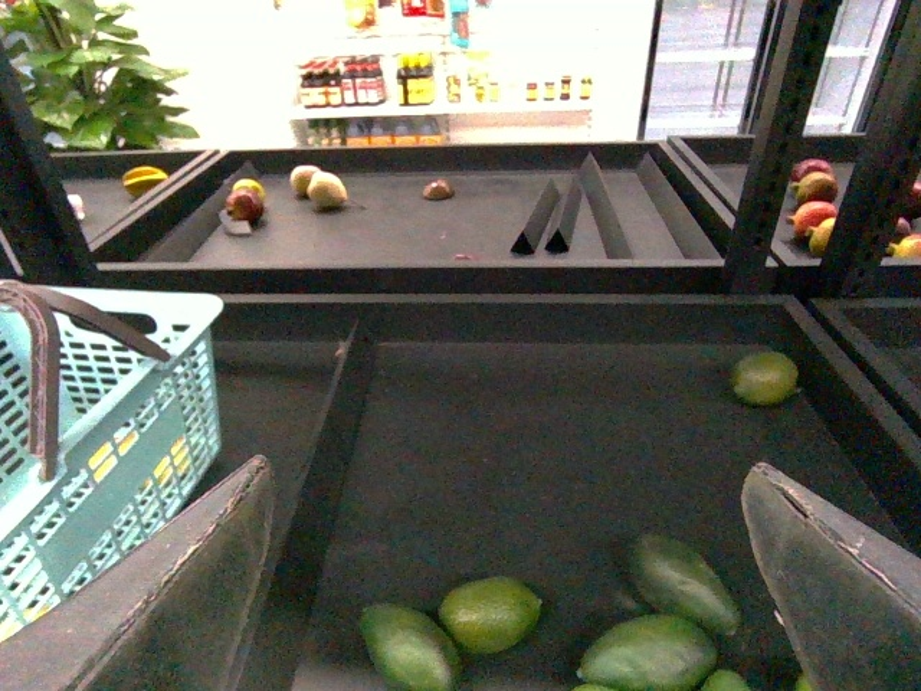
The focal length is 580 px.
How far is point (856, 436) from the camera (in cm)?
64.1
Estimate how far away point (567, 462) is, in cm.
66.7
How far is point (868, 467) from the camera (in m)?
0.62
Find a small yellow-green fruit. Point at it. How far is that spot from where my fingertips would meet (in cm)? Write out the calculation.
Where the fingertips would meet: pixel (506, 481), depth: about 10.0 cm
Small yellow-green fruit: pixel (763, 377), depth: about 71.6 cm
Forward = object depth - fingertip depth = 71.6 - 10.0 = 61.6 cm
Right of the fingertips: about 37.2 cm
Down from the fingertips: about 0.9 cm
Total distance = sqrt(forward^2 + right^2 + down^2) = sqrt(61.6^2 + 37.2^2 + 0.9^2) = 72.0 cm
